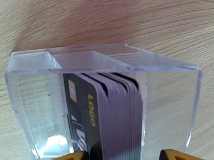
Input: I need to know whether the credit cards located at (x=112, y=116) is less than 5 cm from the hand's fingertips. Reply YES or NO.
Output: YES
